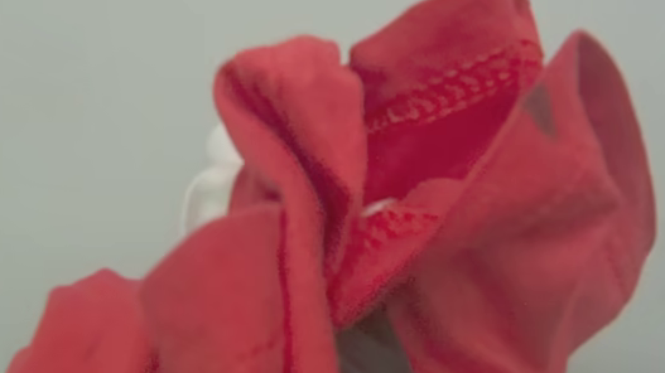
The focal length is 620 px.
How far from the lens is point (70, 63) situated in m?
0.486

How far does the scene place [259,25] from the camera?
1.733ft

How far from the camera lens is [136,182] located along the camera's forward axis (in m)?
0.525

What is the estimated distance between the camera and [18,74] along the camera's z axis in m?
0.476

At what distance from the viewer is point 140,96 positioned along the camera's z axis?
51.0 centimetres

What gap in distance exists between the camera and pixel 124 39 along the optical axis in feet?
1.626

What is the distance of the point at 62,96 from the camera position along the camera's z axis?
490 millimetres

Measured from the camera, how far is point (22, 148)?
48.9 centimetres
